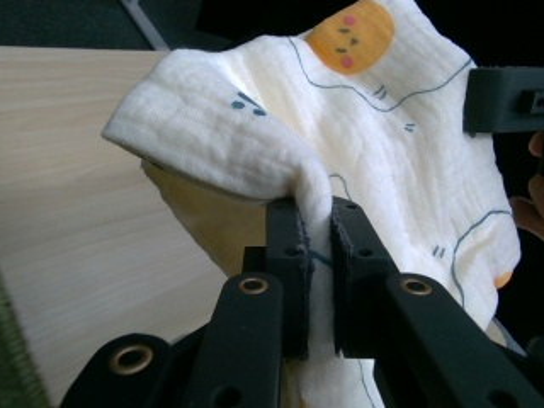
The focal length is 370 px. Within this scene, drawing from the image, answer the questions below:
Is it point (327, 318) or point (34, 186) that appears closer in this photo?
point (327, 318)

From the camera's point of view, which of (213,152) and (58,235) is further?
(58,235)

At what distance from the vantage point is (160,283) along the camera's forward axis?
0.32 meters

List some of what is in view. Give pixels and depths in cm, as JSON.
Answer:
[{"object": "cloth", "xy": [361, 128], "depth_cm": 11.4}]

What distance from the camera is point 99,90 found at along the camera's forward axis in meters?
0.41

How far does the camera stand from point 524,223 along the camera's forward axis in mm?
216

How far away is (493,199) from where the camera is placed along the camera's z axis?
134mm

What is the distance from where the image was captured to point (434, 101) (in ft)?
0.43

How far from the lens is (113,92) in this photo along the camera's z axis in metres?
0.42

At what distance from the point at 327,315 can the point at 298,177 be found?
1.32 inches

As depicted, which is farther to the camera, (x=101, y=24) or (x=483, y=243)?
(x=101, y=24)

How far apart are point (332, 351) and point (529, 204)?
0.641ft

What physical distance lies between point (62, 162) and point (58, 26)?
1.52m

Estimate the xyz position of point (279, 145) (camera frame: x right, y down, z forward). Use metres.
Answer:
(0.002, -0.014, 0.089)

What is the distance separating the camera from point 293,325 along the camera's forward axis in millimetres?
77

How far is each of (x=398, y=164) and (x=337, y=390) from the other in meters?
0.07

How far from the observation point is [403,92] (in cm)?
12.9

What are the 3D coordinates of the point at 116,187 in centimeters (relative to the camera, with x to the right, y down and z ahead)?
(-14.7, -1.5, 35.2)
